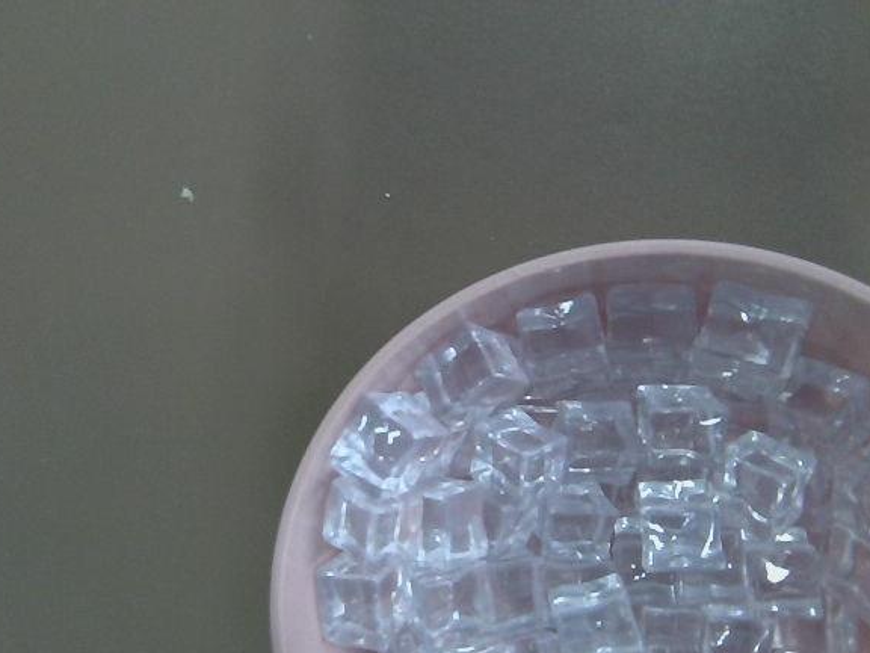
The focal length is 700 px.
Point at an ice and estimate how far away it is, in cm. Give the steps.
Pixel: (748, 340)
Endpoints: (703, 324), (797, 358)
Span in pixels = sqrt((797 - 703)^2 + (358 - 324)^2) = 100 px
True span ≈ 2.7 cm
Depth = focal length * true span / span in pixels = 700 * 2.7 / 100 = 18.9 cm
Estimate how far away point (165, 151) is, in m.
0.29
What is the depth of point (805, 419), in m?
0.20
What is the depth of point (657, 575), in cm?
22.4
